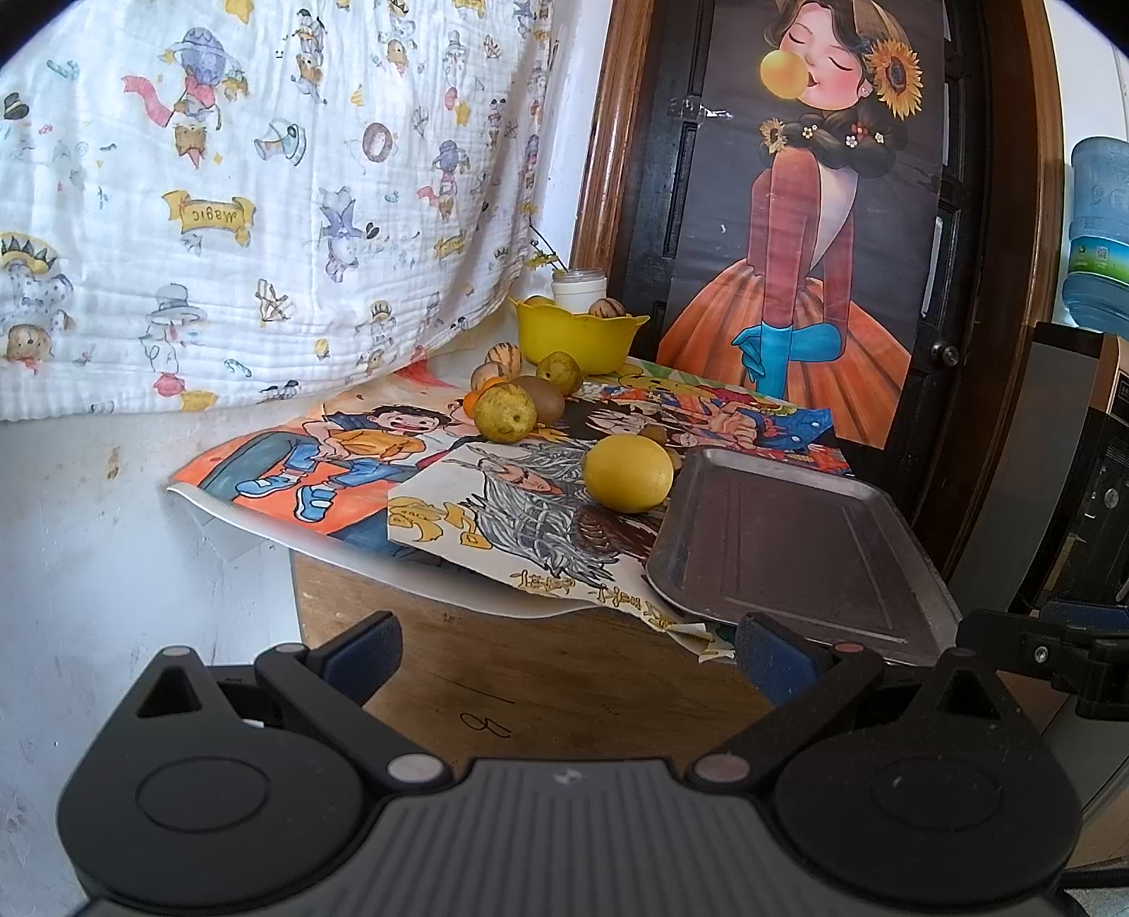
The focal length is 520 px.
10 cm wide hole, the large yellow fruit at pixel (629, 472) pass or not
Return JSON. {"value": true}
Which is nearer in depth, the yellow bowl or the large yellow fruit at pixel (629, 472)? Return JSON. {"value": "large yellow fruit"}
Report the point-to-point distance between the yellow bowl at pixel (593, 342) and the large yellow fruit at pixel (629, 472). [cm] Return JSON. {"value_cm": 44.1}
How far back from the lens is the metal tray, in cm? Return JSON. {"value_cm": 34.5}
